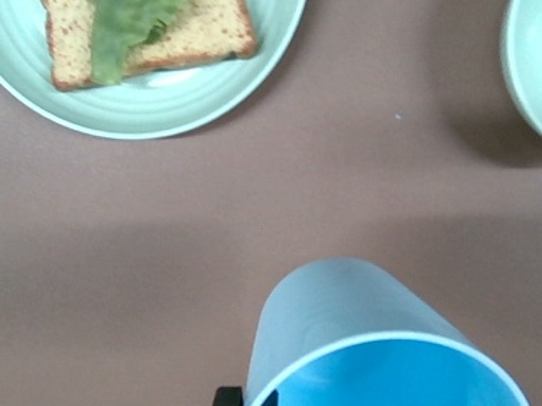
What's the camera's distance to point column 403, row 334, in inches? Return JSON.

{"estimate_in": 5.0}

Determine whether point column 100, row 366 is positioned farther from the camera than point column 190, row 122. Return JSON.

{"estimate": true}

I want to know how far point column 386, row 68 is from the camera. [inches] Return JSON.

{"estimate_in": 12.9}

Is point column 83, row 39 at a shallower depth than point column 460, row 348? Return JSON.

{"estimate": false}

How far back from the lens is point column 169, row 220, in inches? Return JSON.

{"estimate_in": 13.7}

